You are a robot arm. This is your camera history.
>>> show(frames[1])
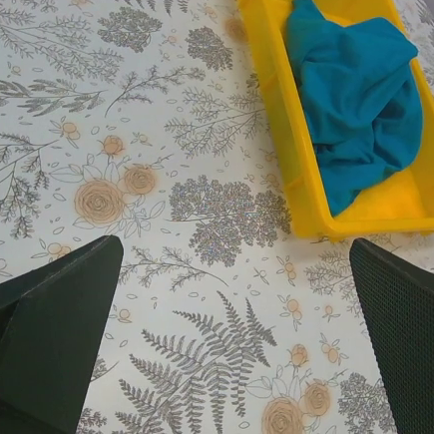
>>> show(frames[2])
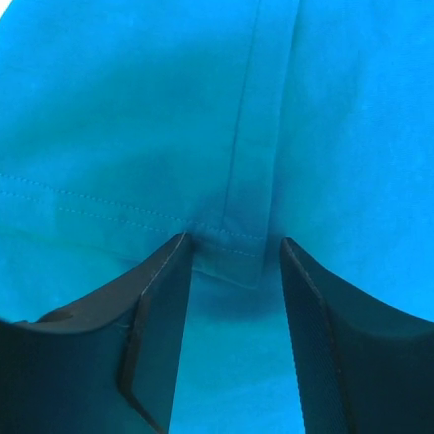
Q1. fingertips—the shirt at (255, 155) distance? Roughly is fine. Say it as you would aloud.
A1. Four centimetres

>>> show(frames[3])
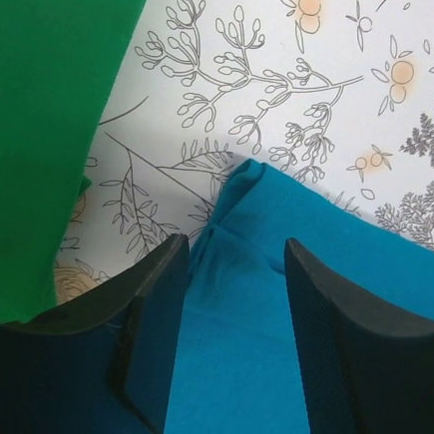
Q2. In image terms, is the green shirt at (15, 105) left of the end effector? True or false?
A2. True

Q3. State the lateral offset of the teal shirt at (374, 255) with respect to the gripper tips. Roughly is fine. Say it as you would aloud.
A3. Right seven centimetres

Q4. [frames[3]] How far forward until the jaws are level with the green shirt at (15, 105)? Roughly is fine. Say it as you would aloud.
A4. Two centimetres

